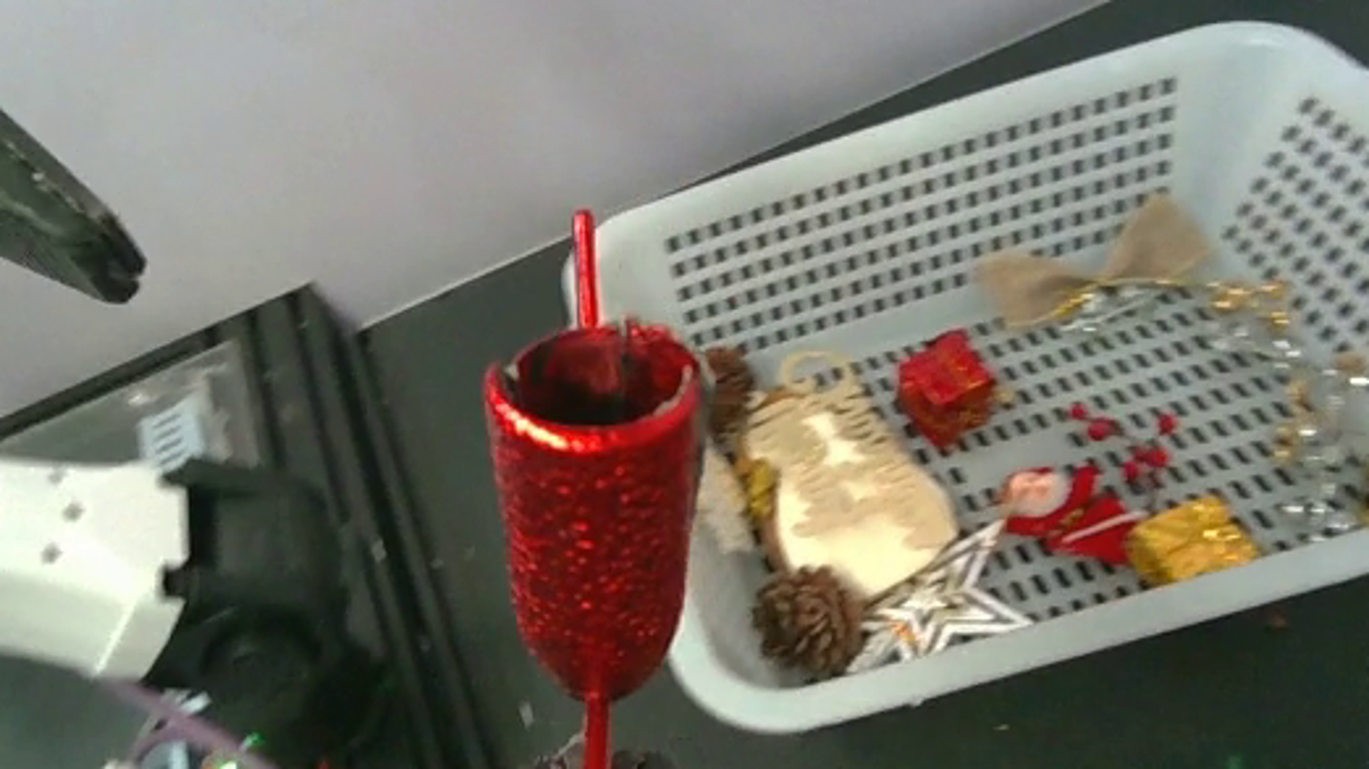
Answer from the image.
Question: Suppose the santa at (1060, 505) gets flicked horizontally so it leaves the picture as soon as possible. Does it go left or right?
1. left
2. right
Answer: 2.

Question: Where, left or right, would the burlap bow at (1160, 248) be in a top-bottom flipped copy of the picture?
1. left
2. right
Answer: 2.

